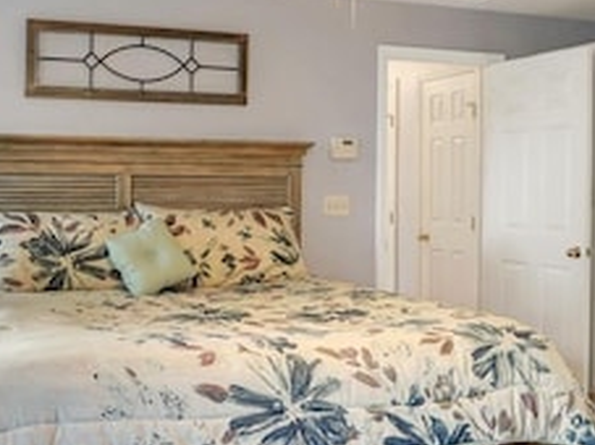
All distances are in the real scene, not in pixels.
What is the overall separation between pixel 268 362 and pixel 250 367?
6cm

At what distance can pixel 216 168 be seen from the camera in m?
4.56

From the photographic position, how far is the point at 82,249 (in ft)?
12.3

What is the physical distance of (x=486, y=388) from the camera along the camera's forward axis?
2.69 metres

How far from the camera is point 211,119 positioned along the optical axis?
15.2 feet

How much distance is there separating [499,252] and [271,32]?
1864 mm

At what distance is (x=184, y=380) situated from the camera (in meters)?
2.32

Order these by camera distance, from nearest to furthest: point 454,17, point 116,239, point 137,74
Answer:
point 116,239
point 137,74
point 454,17

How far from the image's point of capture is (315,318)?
2964 mm

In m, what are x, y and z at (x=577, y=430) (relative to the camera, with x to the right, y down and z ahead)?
(0.86, 0.64, 2.75)

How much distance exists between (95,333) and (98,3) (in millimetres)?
2386

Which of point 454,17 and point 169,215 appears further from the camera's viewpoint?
point 454,17

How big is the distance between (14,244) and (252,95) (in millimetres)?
1639

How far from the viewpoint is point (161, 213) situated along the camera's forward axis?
159 inches

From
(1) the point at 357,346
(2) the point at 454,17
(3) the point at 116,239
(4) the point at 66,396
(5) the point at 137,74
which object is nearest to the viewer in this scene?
(4) the point at 66,396

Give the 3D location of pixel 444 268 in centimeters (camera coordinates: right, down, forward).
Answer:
(95, 30, 584)

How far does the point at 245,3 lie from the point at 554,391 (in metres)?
2.80

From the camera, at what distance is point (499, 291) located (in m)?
5.25

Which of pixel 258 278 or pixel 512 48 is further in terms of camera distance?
pixel 512 48

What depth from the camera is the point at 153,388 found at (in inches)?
89.5

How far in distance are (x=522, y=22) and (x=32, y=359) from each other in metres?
4.18

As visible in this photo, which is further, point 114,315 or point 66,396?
point 114,315

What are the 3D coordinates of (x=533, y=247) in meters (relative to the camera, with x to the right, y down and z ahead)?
(1.31, 0.14, 4.99)
